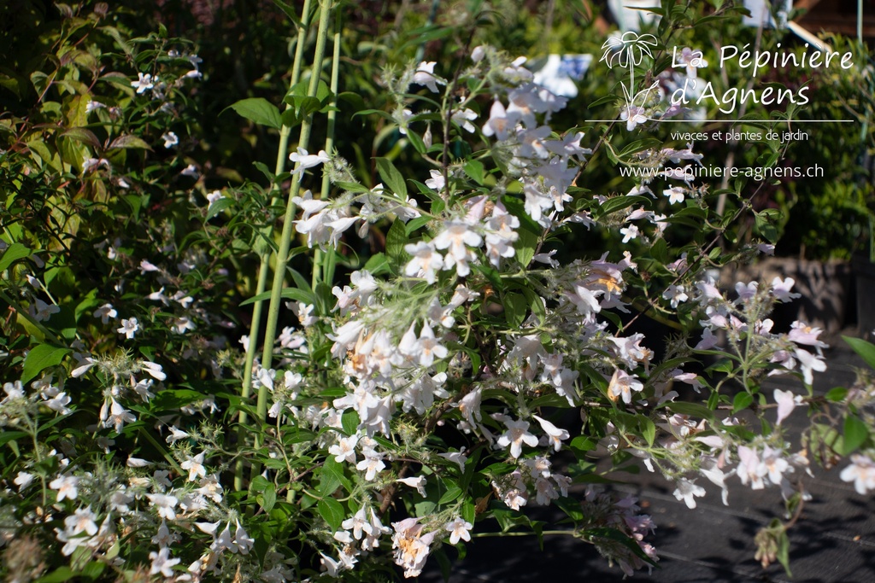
- I want to know how far the upright green stake at 319,257 is from the camera.
- 53.7 centimeters
- What's the z-distance of the pink-tinged flower at 458,246 from the camera?
- 37.1 centimeters
- From this vantage point, how far off is the green leaf at 284,294?
- 50.0 centimeters
- What's the camera depth reading for the spot at 141,247?
- 58.7 centimeters
- I'd like the distance from the camera to the spot at 114,119.
- 57.7 centimeters
- Say how far the pink-tinged flower at 458,246 is from the upright green stake at 319,257.
- 18.2 centimeters
- Estimate depth: the spot at 301,96.
- 48.8 centimeters
- Is the spot at 64,155 less than 90 centimeters from the camera?
- yes
